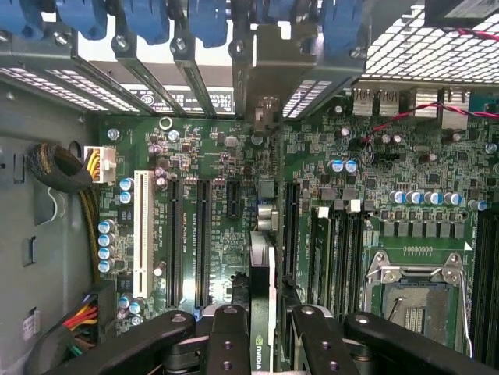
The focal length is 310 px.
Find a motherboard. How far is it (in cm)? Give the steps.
Position in the image: (369, 222)
Opposite edges: (100, 213), (476, 234)
Span in pixels = √((476 − 100)² + (234 − 213)²) = 377 px
True span ≈ 27.4 cm
Depth = focal length × true span / span in pixels = 310 × 27.4 / 377 = 22.5 cm
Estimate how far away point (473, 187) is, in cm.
22.3
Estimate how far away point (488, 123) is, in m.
0.22
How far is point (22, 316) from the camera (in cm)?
15.4
